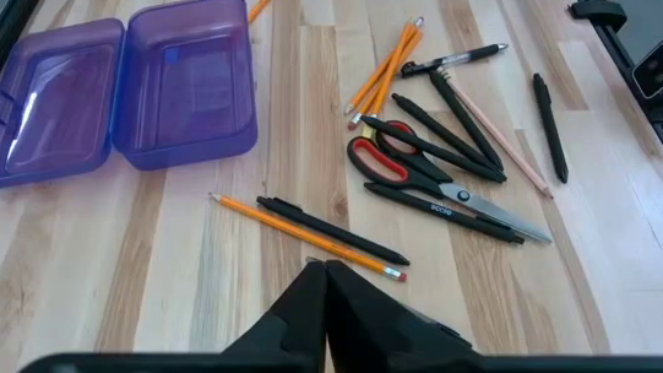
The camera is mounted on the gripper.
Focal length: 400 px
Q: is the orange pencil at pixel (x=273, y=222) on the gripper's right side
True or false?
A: False.
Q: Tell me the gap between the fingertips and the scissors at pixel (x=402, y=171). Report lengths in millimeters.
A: 289 mm.
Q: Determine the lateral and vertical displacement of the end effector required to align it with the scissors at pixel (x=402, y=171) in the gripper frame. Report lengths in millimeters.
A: 94 mm to the right, then 39 mm down.
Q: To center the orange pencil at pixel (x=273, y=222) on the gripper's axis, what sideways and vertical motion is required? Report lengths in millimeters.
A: 27 mm to the left, then 75 mm down.
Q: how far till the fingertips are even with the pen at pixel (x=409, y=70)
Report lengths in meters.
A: 0.372 m.
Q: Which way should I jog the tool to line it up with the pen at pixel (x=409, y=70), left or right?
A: Right.
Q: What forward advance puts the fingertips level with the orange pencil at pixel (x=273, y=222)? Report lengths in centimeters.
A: 23.0 cm.
